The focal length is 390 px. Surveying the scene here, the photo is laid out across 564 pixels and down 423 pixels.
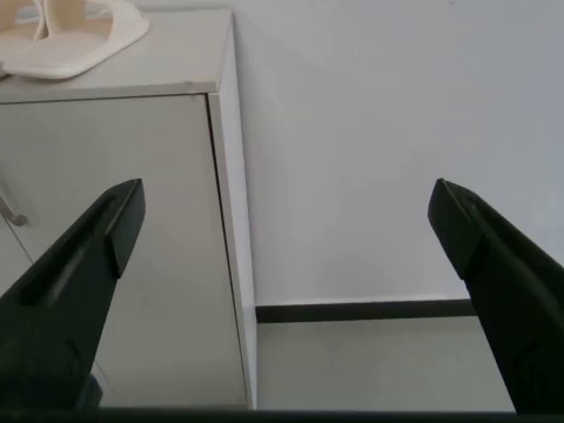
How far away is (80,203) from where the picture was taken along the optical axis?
1.404 feet

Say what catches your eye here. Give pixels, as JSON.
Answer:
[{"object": "cream slippers", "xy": [42, 35]}]

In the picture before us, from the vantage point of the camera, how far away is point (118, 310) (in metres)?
0.545

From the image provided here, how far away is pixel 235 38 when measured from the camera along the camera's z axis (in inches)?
23.63

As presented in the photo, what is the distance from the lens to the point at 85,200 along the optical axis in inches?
16.72
